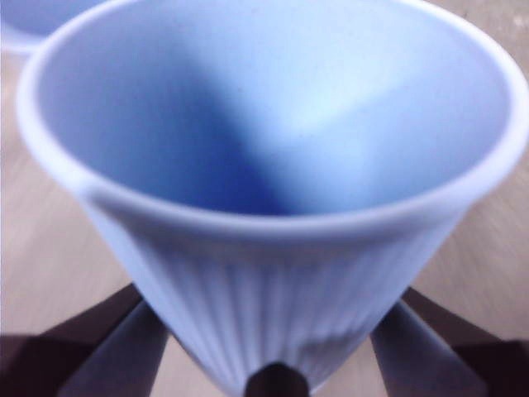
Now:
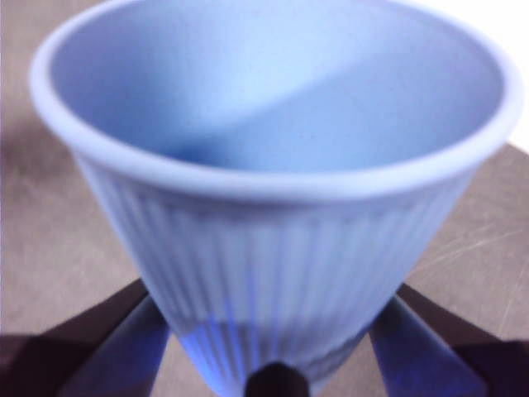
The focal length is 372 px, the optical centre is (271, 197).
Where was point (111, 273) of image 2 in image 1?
[34, 276]
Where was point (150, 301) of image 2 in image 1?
on the gripper
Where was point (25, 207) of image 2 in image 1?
out of view
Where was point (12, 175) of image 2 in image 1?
out of view
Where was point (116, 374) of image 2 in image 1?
on the gripper
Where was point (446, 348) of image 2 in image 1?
on the gripper
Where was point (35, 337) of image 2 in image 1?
on the gripper
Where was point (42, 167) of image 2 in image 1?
out of view
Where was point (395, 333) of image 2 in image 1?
on the gripper
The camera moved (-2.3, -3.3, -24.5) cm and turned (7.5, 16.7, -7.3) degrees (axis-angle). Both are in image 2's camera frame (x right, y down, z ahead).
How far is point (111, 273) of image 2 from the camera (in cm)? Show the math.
In image 1: (34, 276)
Lens distortion: small
Without the rotation = (34, 276) rotated by (-7.5, -16.7, 7.3) degrees = (-191, 311)
Disparity in x = -191 − 111 = -302 px
Pixels from centre = -191 − 271 = -462 px
Depth = (focal length × move right − pixels from centre × move ahead) ÷ disparity = (372 × (-2.3) − (-462) × (-24.5)) ÷ (-302) = (-855.6 − 11319) ÷ (-302) = -12174.6 ÷ (-302) = 40.3 cm
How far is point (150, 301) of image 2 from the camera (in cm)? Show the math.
In image 1: it moves with the camera, so can't triangulate
Estimated depth ≈ 9.3 cm
